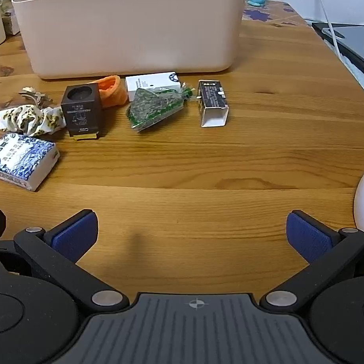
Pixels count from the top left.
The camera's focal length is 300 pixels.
Seen from the camera, the dark brown box seen at [81, 110] lies at a depth of 25 cm.
The floral cloth seen at [28, 119] and the blue-white tissue pack seen at [19, 159] sit about 4 cm from each other.
Between the blue-white tissue pack seen at [19, 159] and the beige bin seen at [130, 21], the one that lies farther from the camera is the beige bin.
